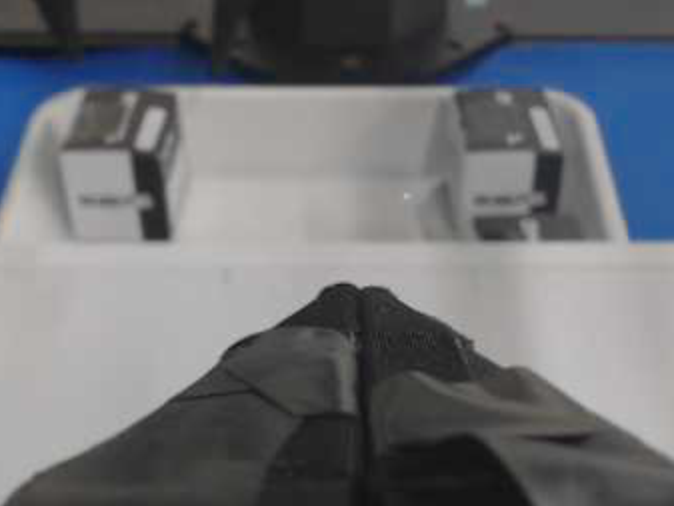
Q1. What distance is there between the spot at pixel <119, 227> and the spot at pixel <133, 259> (cm)? Leave out the unit.
A1. 12.2

Q2. distance from camera to the tray near <307, 147> (cm)? Leave out the unit.
A2. 66.7

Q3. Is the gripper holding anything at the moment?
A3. No, nothing visible

Q4. How far do you reckon the spot at pixel <157, 15> is from the tray near <307, 147> (cm)? Leave out the unit.
A4. 19.3

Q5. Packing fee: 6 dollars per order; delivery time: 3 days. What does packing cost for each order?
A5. Packing costs 6 dollars per order.

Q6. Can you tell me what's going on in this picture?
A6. A dark gripper points toward a white bin with black-and-white boxes at its left and right ends, on a blue surface.

Q7. Work out how far the spot at pixel <311, 81> is from the spot at pixel <19, 61>. Report lengths in cm. Leave out the unit.
A7. 17.7

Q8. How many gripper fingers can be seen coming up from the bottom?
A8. Two

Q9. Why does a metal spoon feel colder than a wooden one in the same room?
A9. Metal conducts heat away from your hand faster than wood does.

